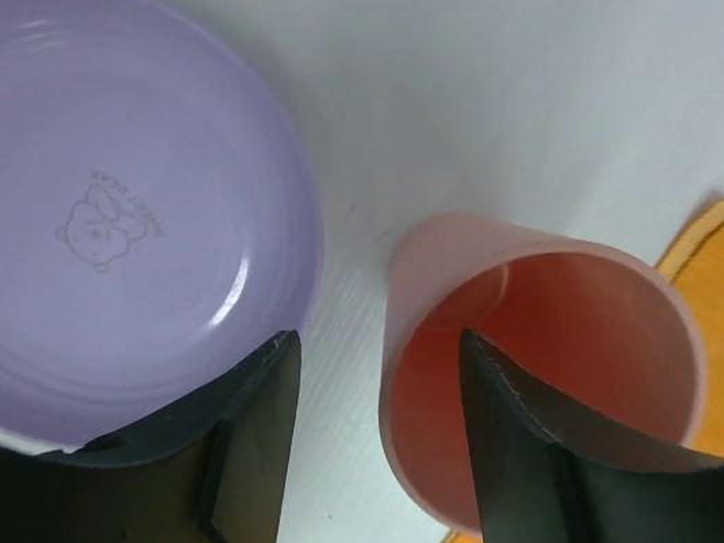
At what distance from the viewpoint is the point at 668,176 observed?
0.252m

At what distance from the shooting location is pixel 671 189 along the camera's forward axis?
0.831 ft

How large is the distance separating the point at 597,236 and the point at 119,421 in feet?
0.820

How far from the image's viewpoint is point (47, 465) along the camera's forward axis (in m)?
0.042

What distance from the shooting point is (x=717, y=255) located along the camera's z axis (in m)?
0.261

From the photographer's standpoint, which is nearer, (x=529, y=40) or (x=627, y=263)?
(x=627, y=263)

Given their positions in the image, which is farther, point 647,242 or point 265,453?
point 647,242

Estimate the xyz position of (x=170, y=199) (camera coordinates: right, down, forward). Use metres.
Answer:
(-0.087, -0.033, 0.246)

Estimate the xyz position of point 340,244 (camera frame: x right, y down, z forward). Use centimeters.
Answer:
(-1.0, -1.3, 25.5)

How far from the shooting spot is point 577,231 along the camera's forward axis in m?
0.257

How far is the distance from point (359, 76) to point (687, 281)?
0.191 metres

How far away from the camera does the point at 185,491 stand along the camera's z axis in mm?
64

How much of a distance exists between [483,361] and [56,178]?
0.709 feet

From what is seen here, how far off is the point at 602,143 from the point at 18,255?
0.277m

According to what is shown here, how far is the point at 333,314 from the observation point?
26.4cm

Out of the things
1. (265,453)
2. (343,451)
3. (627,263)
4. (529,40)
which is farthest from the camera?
(343,451)

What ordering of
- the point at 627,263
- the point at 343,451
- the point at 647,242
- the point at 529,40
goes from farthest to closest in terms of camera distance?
the point at 343,451, the point at 647,242, the point at 529,40, the point at 627,263

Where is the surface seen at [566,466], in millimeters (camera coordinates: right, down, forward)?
(25, 24, 63)

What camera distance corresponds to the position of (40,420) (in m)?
0.254

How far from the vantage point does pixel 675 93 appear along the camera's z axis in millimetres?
242

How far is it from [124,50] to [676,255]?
0.274m

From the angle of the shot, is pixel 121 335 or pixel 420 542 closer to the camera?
pixel 121 335

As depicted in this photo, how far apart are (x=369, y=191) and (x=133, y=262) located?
0.379 ft
